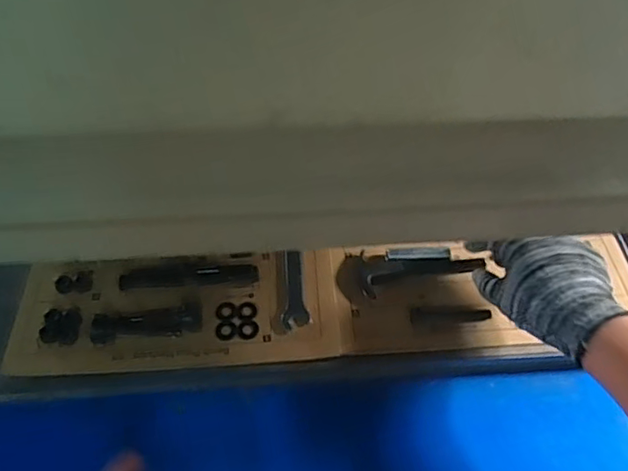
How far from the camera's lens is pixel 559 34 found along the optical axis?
0.504 feet

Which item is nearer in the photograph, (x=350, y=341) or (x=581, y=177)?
(x=581, y=177)

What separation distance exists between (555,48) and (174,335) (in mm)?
447

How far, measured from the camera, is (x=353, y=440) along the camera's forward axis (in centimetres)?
48.9

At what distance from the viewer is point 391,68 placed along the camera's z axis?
0.501 feet

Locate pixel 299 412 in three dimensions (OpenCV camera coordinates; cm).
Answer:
(-1.3, 16.4, 49.8)

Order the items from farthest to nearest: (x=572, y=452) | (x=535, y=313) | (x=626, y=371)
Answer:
(x=572, y=452)
(x=535, y=313)
(x=626, y=371)

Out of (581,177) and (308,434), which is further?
(308,434)

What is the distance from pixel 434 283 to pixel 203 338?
0.779 feet

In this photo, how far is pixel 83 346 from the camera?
0.516 metres

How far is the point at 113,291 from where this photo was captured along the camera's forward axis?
0.553 meters

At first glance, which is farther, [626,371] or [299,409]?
[299,409]

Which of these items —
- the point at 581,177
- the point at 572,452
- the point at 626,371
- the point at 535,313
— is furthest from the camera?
the point at 572,452

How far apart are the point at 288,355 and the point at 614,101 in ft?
1.304

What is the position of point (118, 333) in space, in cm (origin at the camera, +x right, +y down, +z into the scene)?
(-19.0, 9.5, 52.3)

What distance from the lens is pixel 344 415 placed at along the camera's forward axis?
496 millimetres

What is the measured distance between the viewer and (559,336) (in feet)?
1.377

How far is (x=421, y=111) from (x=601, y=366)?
321mm

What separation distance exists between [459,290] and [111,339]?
346 millimetres

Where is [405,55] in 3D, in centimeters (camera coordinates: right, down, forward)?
(2.6, -5.1, 15.2)

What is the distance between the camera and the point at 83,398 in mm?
514

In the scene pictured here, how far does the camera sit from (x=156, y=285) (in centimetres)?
56.0

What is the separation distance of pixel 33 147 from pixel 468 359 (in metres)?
0.452
